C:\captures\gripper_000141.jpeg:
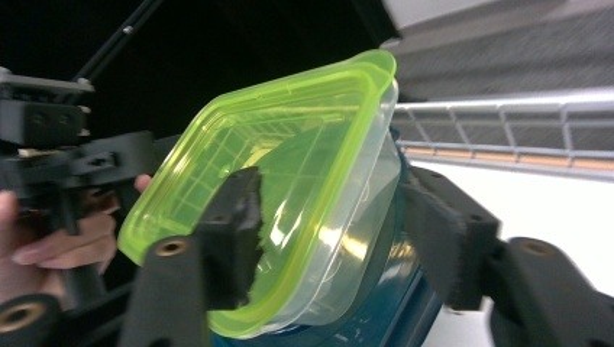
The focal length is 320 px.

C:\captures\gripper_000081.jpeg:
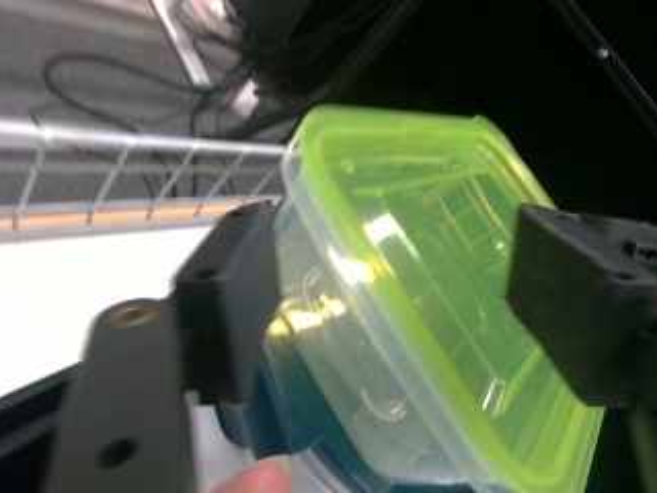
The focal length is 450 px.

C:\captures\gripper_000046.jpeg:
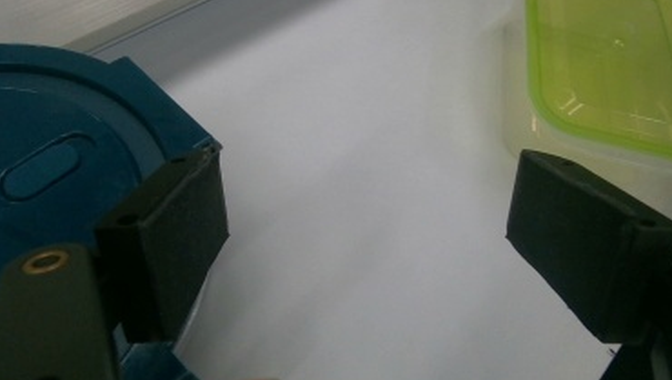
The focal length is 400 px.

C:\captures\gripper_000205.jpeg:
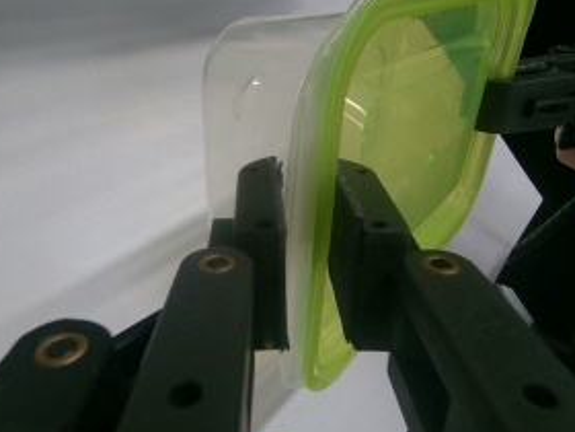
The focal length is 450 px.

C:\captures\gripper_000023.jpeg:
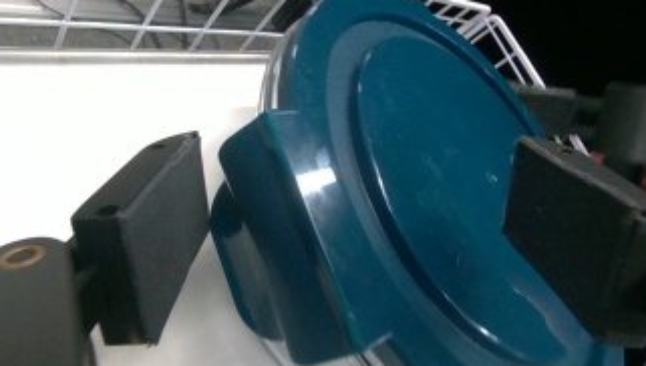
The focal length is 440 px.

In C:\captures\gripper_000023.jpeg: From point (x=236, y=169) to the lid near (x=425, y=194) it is 52 mm.
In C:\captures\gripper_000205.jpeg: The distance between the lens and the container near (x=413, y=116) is 192 mm.
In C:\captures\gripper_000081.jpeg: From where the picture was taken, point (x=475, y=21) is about 1278 mm away.
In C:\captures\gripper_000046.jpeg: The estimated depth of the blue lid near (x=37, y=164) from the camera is 124 mm.
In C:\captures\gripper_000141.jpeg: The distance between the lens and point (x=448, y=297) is 80 mm.
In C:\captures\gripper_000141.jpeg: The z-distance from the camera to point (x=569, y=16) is 1221 mm.
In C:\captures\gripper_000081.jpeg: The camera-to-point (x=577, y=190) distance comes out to 1191 mm.
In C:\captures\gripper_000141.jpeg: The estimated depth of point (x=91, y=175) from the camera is 174 mm.
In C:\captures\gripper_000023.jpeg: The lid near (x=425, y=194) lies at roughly 120 mm from the camera.
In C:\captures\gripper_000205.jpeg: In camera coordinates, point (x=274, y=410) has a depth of 205 mm.
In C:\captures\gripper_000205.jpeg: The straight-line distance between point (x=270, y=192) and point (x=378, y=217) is 25 mm.
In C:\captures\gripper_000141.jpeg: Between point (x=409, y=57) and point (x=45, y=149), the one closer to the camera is point (x=45, y=149).
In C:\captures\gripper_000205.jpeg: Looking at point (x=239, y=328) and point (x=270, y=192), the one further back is point (x=270, y=192).
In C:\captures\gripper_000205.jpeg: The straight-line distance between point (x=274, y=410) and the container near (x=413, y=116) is 145 mm.
